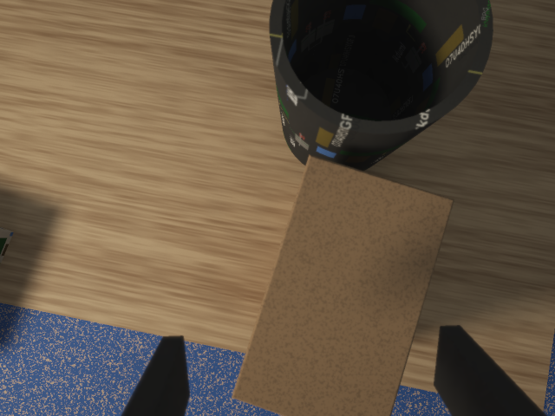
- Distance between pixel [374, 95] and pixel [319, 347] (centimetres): 16.6
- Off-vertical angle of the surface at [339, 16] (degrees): 1
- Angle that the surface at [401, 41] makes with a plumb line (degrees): 1
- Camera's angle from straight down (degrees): 4
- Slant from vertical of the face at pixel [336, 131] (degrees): 1
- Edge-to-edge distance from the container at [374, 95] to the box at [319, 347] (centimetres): 1.0
